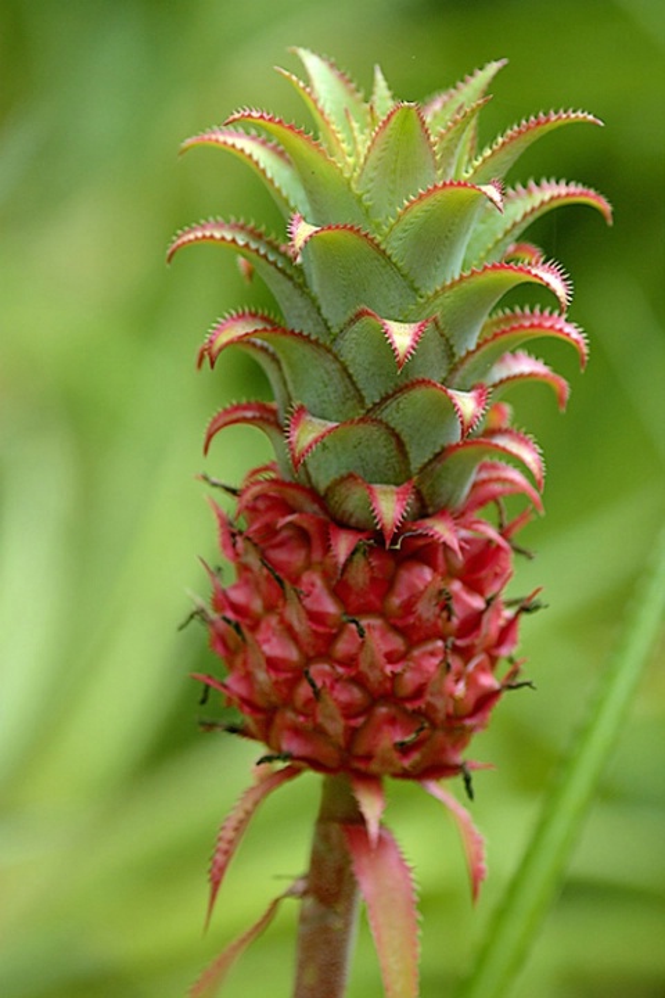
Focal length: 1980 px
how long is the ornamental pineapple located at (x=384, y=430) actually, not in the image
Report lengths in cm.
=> approximately 13.7 cm
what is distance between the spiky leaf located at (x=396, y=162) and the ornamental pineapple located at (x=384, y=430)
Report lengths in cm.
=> approximately 4.6 cm
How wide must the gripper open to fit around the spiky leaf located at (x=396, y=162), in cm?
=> approximately 1.3 cm
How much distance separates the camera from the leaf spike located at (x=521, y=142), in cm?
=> approximately 34.4 cm
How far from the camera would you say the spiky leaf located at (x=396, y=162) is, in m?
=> approximately 0.342 m
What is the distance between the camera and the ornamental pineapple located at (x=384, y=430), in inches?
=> approximately 13.6 in
